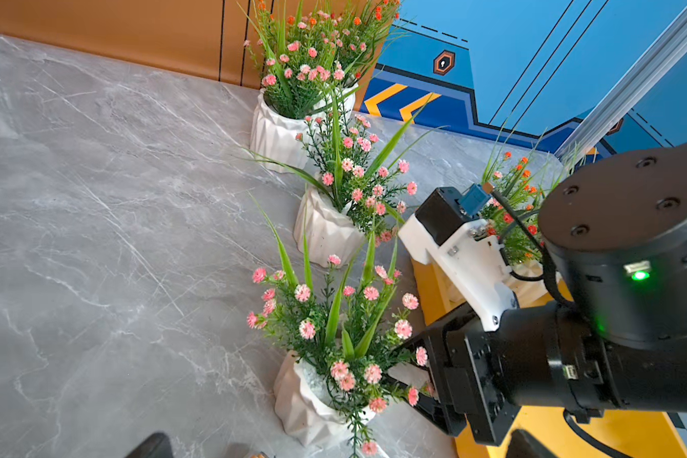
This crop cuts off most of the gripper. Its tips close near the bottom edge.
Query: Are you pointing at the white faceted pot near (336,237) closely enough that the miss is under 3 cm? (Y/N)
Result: N
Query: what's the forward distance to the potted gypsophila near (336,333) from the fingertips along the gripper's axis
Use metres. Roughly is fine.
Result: approx. 0.15 m
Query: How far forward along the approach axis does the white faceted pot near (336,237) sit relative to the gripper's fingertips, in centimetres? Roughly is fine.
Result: approx. 29 cm
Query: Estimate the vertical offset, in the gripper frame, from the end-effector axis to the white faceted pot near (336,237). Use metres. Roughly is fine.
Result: 0.07 m down
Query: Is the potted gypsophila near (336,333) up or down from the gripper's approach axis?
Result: down
